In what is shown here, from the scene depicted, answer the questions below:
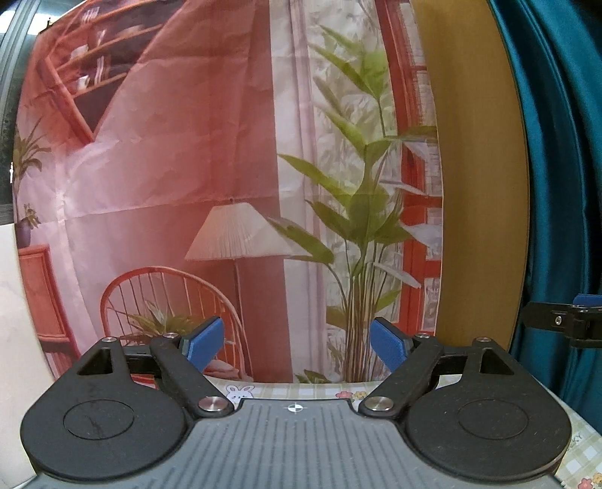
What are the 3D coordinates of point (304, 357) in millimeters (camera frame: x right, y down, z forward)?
(20, 271, 703)

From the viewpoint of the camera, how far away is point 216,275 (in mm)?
620

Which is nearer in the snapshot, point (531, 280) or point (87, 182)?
point (87, 182)

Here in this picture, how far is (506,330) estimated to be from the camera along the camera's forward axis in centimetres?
65.0

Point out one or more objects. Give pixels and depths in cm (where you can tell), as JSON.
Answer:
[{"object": "bench", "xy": [301, 391], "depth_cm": 65.0}, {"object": "curtain", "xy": [557, 151]}, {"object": "printed backdrop", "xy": [226, 151], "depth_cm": 55.3}, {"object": "wooden panel", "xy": [478, 188], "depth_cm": 60.7}]

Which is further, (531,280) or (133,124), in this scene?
(531,280)

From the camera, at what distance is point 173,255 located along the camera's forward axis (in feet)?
1.964

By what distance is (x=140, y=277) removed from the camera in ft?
1.994

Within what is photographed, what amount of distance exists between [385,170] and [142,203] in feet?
1.802

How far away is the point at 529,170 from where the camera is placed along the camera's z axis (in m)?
0.560

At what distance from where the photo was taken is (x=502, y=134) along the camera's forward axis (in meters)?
0.564

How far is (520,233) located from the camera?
59.8cm

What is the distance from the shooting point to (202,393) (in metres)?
0.064

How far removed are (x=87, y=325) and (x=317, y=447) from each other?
0.856m

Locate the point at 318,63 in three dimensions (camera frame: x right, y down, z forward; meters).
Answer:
(0.050, -0.424, 0.523)

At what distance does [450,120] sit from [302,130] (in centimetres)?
39.3

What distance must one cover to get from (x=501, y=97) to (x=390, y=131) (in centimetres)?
40.7
